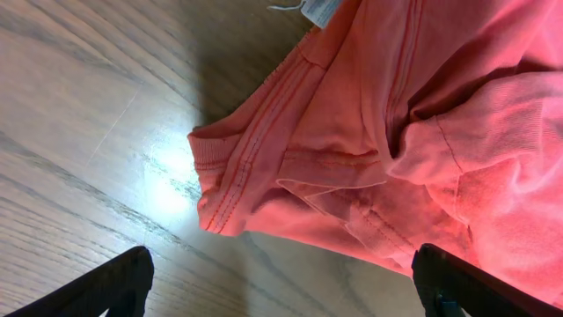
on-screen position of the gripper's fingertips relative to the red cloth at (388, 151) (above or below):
below
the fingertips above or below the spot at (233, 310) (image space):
above
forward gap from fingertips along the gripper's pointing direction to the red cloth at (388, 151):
0.060 meters
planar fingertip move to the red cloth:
0.053 meters to the right, 0.013 meters up
